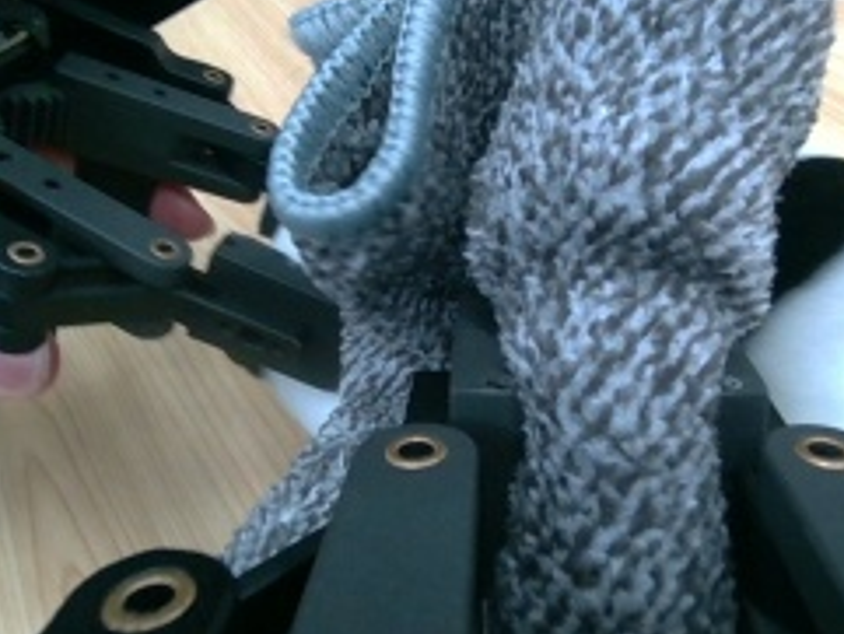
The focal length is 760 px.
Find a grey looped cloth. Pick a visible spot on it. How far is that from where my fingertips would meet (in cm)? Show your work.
Where the fingertips would meet: at (573, 331), depth ≈ 11.2 cm
Grey looped cloth: at (628, 166), depth ≈ 7.2 cm
Ahead = object depth - fingertip depth = 7.2 - 11.2 = -4.0 cm
Right of the fingertips ≈ 0.2 cm
Down from the fingertips ≈ -1.8 cm
Straight-line distance = sqrt(ahead^2 + right^2 + down^2) = sqrt((-4.0)^2 + 0.2^2 + (-1.8)^2) = 4.4 cm
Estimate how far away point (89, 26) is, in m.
0.17
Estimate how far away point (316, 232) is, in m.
0.09
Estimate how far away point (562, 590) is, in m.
0.07
